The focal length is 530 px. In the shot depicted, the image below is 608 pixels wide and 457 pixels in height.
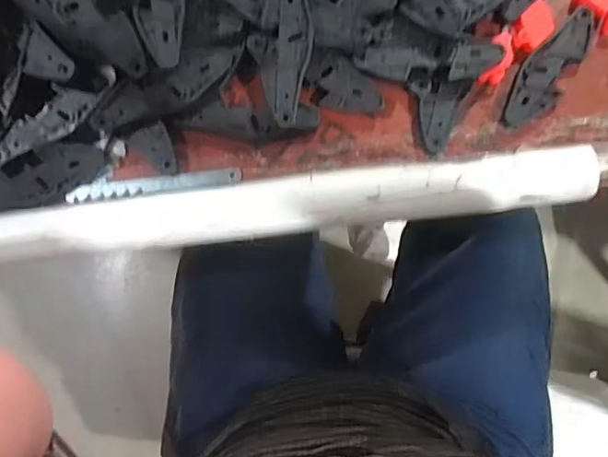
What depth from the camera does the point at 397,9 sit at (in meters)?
0.45

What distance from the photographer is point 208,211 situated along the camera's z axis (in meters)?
0.46

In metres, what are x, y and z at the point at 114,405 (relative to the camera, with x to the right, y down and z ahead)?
(-0.399, 0.374, 1.122)

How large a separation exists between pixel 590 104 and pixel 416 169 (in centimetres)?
16.7

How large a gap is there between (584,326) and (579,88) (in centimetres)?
80.9

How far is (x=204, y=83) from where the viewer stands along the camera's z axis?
17.70 inches

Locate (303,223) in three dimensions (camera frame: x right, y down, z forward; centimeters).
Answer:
(0.0, -0.4, 45.8)

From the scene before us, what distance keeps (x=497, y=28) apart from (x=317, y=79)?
172mm

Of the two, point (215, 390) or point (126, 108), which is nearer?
point (126, 108)

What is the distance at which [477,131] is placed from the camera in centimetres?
46.4

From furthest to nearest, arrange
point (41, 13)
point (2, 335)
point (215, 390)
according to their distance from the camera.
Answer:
point (2, 335) > point (215, 390) > point (41, 13)

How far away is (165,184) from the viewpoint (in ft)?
1.49

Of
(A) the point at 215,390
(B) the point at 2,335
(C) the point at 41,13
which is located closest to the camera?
(C) the point at 41,13

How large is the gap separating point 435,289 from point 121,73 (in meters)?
0.37

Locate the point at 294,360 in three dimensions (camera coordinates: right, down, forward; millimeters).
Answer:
(-10, 139, 560)

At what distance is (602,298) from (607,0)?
2.690ft

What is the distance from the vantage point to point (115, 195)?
0.45 meters

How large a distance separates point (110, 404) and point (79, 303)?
0.734 ft

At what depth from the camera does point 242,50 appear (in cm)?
45.5

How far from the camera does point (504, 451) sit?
49.6 cm

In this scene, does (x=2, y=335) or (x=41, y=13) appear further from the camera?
(x=2, y=335)

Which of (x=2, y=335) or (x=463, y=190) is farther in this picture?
(x=2, y=335)

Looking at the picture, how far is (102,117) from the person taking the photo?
43.5 cm
